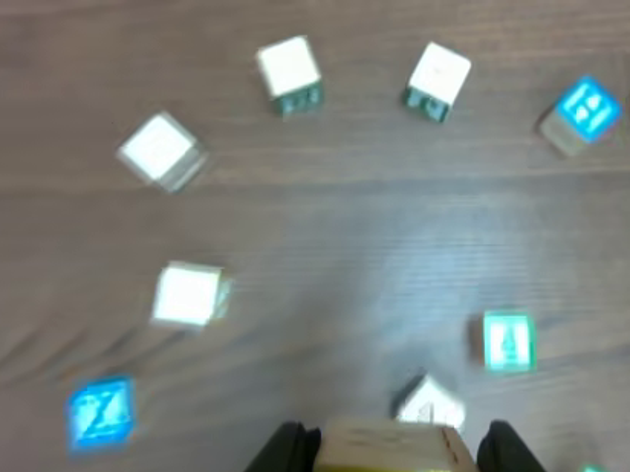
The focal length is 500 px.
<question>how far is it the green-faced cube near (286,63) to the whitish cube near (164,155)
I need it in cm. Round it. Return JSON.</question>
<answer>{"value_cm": 9}</answer>
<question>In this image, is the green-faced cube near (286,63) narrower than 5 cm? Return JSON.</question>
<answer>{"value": true}</answer>
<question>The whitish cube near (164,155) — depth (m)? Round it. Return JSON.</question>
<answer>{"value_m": 0.29}</answer>
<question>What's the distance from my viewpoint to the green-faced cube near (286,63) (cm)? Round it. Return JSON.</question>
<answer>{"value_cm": 30}</answer>
